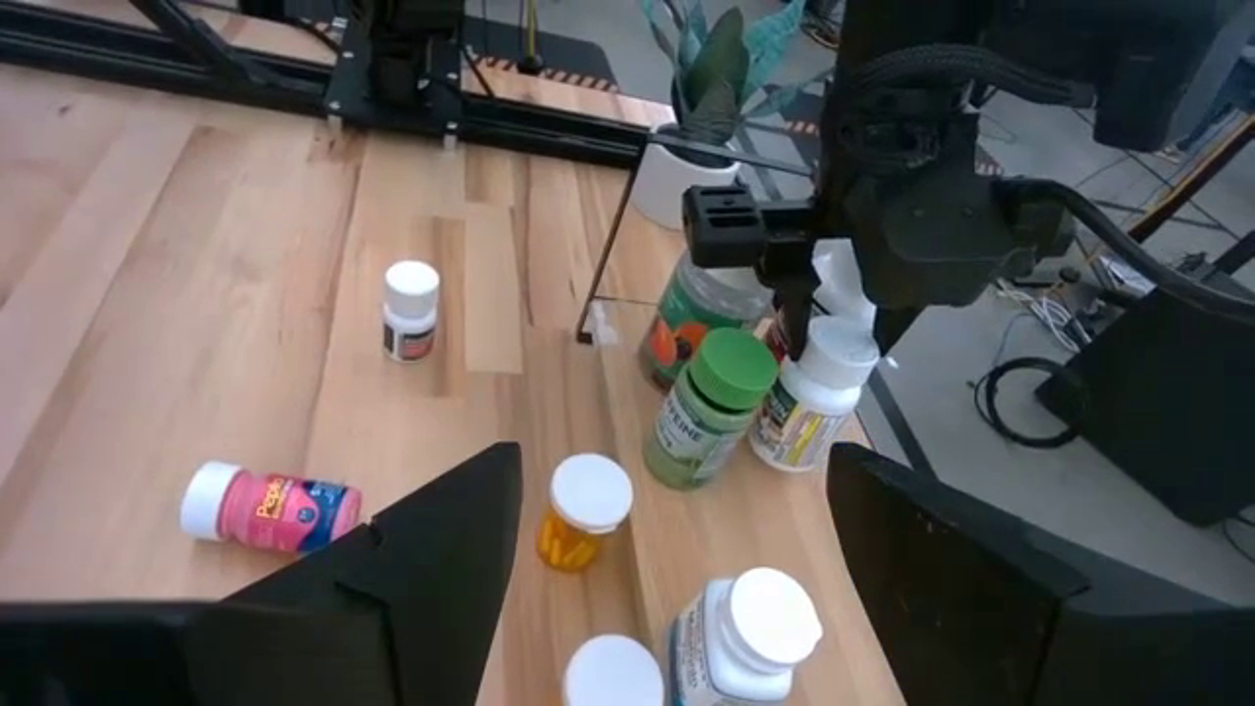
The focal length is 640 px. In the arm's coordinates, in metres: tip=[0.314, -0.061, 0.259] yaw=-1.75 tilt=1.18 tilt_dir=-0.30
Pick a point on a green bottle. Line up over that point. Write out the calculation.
Green bottle: pixel (708, 403)
Where the gripper would land: below the picture
Gap right in the picture ≈ 0.078 m
Gap up in the picture ≈ 0.159 m
Picture right, in the arm's axes = (cos(yaw), sin(yaw)) = (cos(-1.75), sin(-1.75)) = (-0.178, -0.984)
Picture up, in the arm's axes = (-sin(yaw), cos(yaw)) = (0.984, -0.178)
Move = gap right × picture right + gap up × picture up = 0.078 × (-0.178, -0.984) + 0.159 × (0.984, -0.178) = (0.143, -0.105) m
Goal = tip + move = (0.314, -0.061) + (0.143, -0.105) = (0.457, -0.166) m
Length of the move = √(0.143² + (-0.105)²) = 0.177 m
Lined up already (within 0.02 m)? 0.177 ≥ 0.02, so no
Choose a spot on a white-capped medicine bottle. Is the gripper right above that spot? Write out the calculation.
White-capped medicine bottle: pixel (804, 403)
Where the gripper would land: below the picture
Gap right in the picture ≈ 0.144 m
Gap up in the picture ≈ 0.183 m
Picture right, in the arm's axes = (cos(yaw), sin(yaw)) = (cos(-1.75), sin(-1.75)) = (-0.178, -0.984)
Picture up, in the arm's axes = (-sin(yaw), cos(yaw)) = (0.984, -0.178)
Move = gap right × picture right + gap up × picture up = 0.144 × (-0.178, -0.984) + 0.183 × (0.984, -0.178) = (0.154, -0.174) m
Goal = tip + move = (0.314, -0.061) + (0.154, -0.174) = (0.468, -0.235) m
Length of the move = √(0.154² + (-0.174)²) = 0.232 m
Lined up (within 0.02 m)? 0.232 ≥ 0.02, so no
